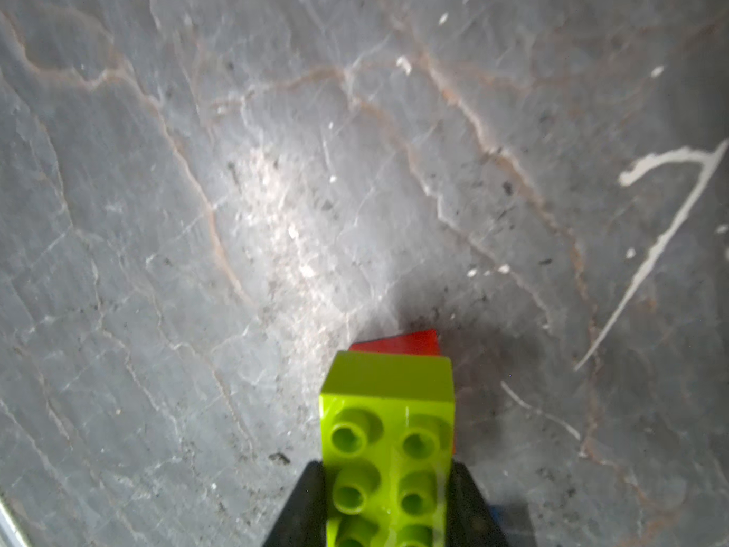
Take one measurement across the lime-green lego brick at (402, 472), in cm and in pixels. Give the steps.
True size ≈ 3.0 cm
Edges: (326, 472), (449, 472)
Apparent size = 449 − 326 = 123 px
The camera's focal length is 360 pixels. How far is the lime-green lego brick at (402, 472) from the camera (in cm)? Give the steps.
Depth = focal length × true size ÷ apparent size = 360 × 3.0 ÷ 123 = 8.8 cm
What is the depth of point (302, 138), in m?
0.107
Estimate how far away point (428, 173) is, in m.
0.103
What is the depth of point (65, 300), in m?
0.144
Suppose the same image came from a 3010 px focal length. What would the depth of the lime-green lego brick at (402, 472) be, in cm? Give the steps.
Depth = focal length × true size ÷ apparent size = 3010 × 3.0 ÷ 123 = 73.4 cm
